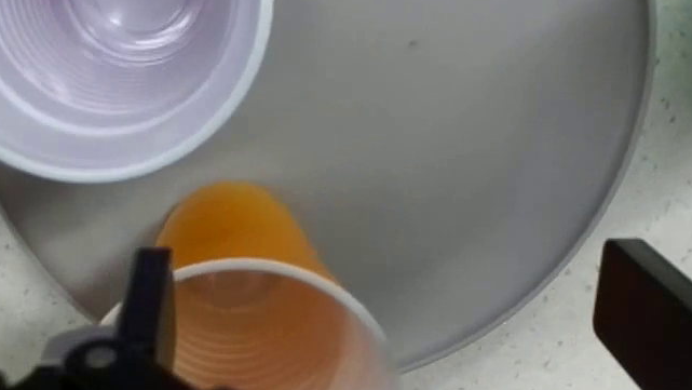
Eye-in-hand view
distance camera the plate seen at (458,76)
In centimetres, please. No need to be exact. About 33 cm.
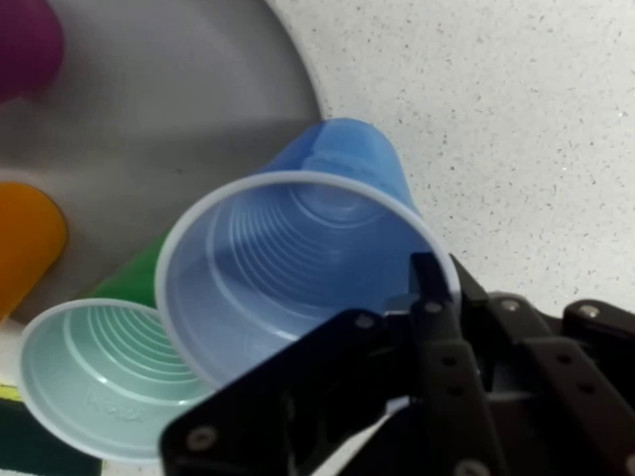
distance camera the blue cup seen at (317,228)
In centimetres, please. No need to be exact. About 25 cm.
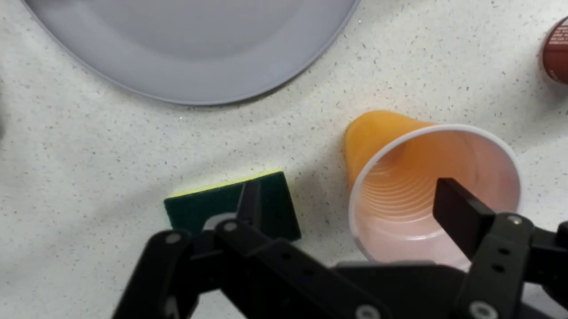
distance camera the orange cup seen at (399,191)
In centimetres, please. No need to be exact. About 26 cm.
